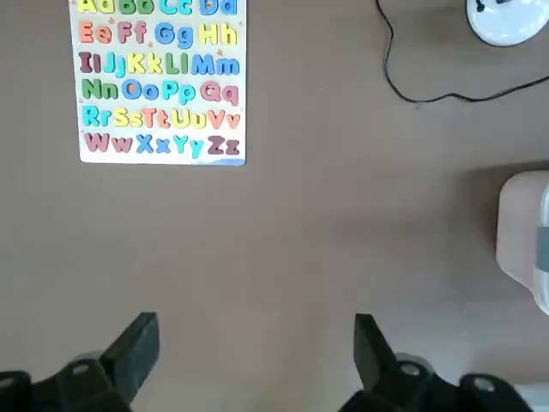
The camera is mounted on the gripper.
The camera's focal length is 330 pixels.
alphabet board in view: Yes.
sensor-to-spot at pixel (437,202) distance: 60.8 cm.
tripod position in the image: Tripod not visible.
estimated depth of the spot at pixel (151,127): 59.1 cm.
